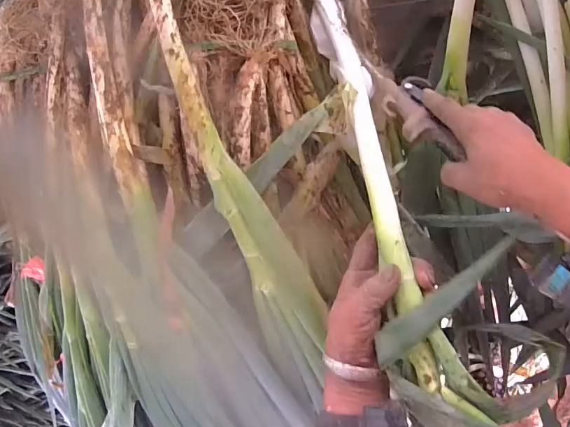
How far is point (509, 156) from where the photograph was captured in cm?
29.5

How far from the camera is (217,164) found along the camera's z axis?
38.2cm

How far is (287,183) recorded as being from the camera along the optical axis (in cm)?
46.9

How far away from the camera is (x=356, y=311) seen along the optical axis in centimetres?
33.5

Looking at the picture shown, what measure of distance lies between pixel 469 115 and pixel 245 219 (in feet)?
0.707

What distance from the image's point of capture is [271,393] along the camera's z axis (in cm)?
43.7

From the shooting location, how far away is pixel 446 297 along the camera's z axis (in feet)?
1.015

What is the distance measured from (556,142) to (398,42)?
0.449 meters

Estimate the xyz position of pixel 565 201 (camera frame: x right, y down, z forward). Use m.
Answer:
(0.201, -0.010, 0.264)

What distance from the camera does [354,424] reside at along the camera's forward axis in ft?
1.055

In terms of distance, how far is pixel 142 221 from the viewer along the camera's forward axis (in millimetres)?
408

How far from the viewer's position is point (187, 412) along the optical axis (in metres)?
0.404

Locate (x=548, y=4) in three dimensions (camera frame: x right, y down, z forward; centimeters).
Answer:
(29.6, -25.3, 39.4)

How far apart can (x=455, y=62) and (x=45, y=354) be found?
2.361 feet

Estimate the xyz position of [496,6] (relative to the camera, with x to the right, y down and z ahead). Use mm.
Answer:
(257, -270, 454)

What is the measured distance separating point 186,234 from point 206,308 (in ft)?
0.247
